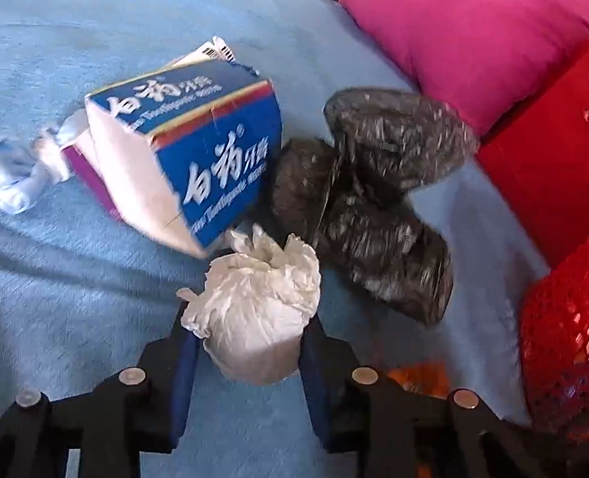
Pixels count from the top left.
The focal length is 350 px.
For the surface at (210,337) versus the surface at (300,191), the deeper object is the surface at (300,191).
The depth of the surface at (290,355) is 102 mm.
The distance between the lens and the surface at (361,348) is 167 mm.
The distance from the camera to the surface at (223,93) is 133 mm.
Seen from the camera, the surface at (291,98) lies at a depth of 245 mm.
Measured from the camera, the surface at (70,384) is 102 mm away.
Taking depth into account, the surface at (210,337) and the surface at (300,191) are 78 mm apart.
